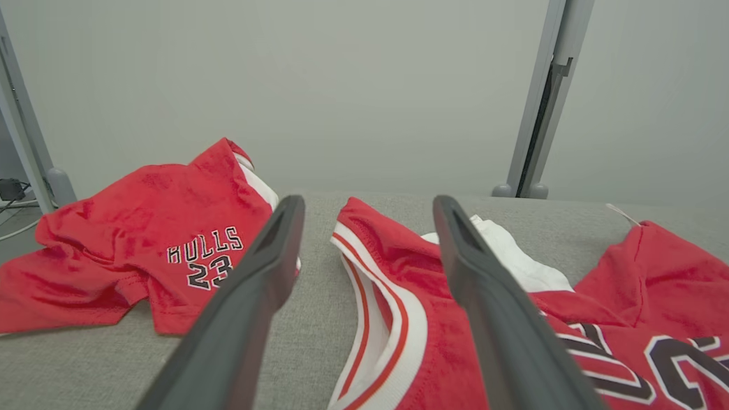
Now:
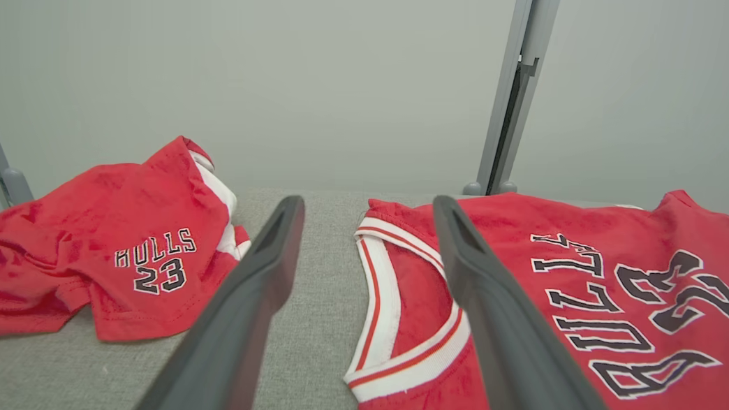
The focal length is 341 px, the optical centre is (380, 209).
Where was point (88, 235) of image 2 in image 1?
[139, 232]
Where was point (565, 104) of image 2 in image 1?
[599, 105]
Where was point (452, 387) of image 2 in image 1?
hidden
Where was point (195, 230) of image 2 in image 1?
[241, 228]
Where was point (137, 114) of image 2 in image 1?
[175, 117]
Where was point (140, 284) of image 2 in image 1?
[192, 280]
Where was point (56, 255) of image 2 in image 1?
[112, 251]
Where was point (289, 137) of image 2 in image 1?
[320, 138]
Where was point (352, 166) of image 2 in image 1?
[381, 167]
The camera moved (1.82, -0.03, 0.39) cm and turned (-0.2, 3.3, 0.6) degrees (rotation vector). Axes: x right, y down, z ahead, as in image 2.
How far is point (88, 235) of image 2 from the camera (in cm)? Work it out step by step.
In image 1: (139, 232)
Lens distortion: too large to triangulate
Depth by eye ≈ 27.9 cm
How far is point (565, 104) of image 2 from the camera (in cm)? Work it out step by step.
In image 1: (599, 105)
Lens distortion: small
Corrected for the turn = (599, 105) rotated by (0.2, -3.3, -0.6) degrees = (571, 105)
Parallax in x = 571 − 565 = 6 px, too small to triangulate
Depth by eye ≈ 67.3 cm
